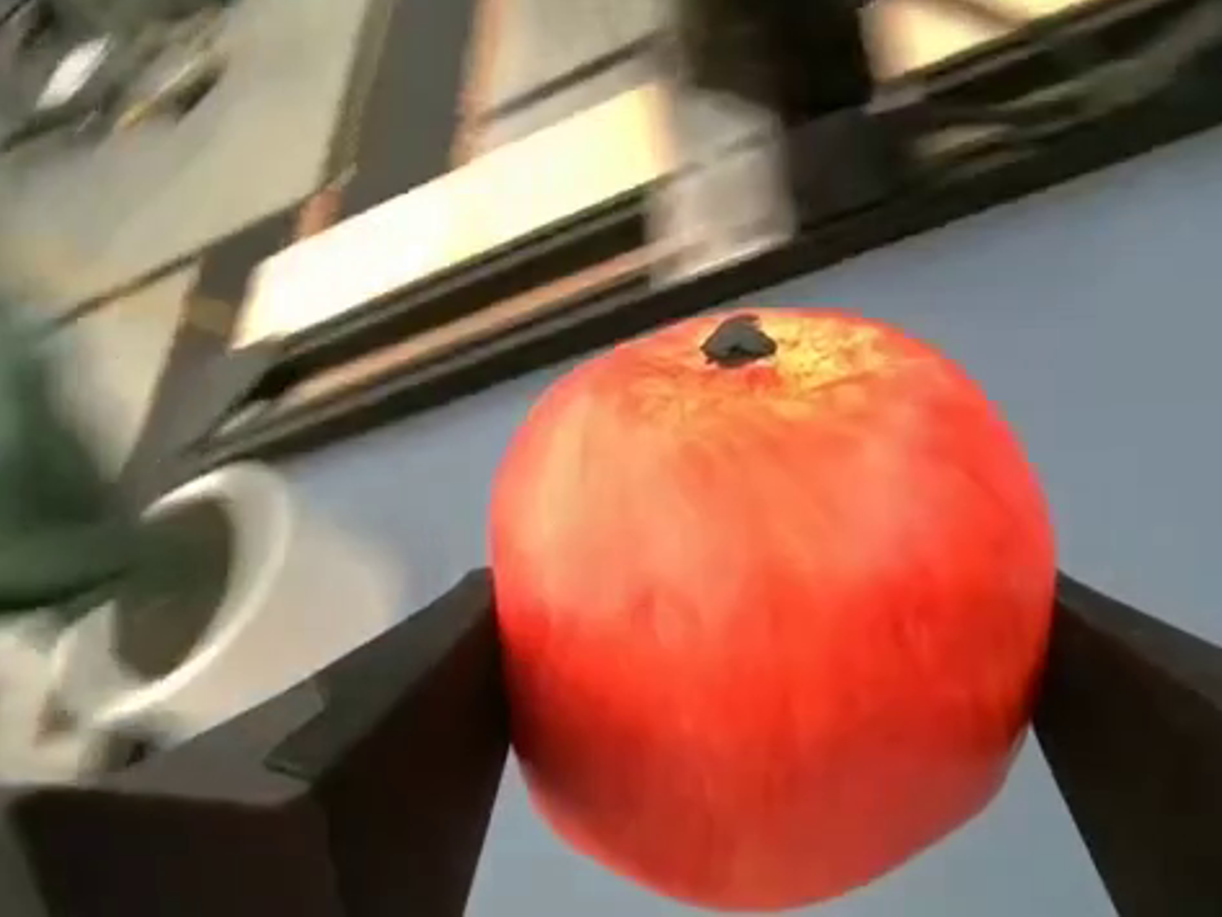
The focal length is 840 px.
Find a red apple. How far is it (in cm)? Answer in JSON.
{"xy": [773, 600], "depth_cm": 7.6}
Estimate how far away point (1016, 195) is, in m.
0.329
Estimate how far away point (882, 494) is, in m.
0.080
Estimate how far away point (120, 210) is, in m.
2.786
